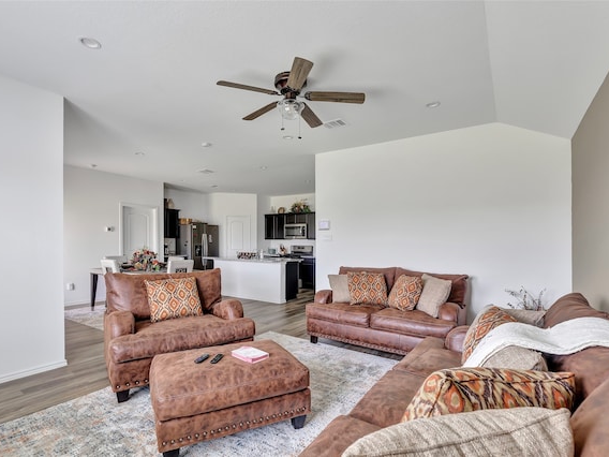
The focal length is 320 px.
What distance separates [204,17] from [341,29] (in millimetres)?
900

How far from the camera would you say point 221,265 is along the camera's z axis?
698 centimetres

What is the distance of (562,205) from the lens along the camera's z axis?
3587mm

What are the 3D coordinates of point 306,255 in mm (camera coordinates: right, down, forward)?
(35, 788, 9099)

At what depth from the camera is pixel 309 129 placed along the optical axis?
13.4 feet

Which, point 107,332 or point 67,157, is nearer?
point 107,332

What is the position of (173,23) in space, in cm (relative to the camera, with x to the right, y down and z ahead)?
(-86, -135, 205)

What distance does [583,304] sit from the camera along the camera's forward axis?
1950 millimetres

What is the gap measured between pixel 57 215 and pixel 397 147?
4204 millimetres

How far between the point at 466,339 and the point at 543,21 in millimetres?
1933

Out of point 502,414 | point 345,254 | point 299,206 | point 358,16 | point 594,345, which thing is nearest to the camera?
point 502,414

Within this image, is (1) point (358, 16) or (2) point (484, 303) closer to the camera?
(1) point (358, 16)

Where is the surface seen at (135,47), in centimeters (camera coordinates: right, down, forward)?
(-125, -134, 230)

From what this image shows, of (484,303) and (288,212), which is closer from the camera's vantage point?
(484,303)

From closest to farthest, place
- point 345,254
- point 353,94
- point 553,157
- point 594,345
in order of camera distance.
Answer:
point 594,345
point 353,94
point 553,157
point 345,254

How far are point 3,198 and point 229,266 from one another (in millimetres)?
4379

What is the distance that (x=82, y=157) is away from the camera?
17.0ft

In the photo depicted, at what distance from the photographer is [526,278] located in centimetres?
375

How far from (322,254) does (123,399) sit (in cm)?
339

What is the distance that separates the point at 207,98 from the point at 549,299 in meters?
4.31

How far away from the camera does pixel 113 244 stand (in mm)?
6512

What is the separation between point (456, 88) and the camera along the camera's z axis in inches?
118

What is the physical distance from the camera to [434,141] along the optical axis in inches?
169
